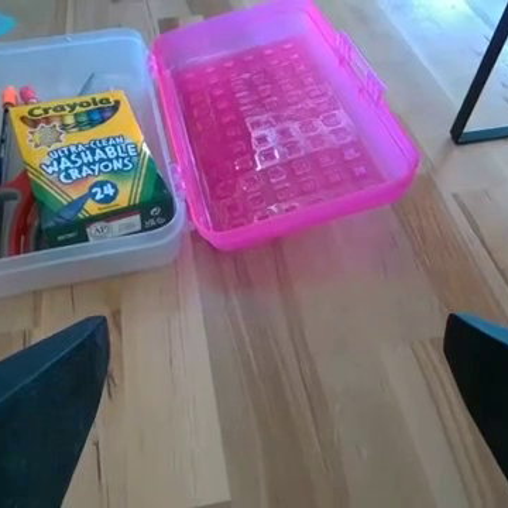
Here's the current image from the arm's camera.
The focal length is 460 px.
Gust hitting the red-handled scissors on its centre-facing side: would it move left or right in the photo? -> left
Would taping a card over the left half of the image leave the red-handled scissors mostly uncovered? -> no
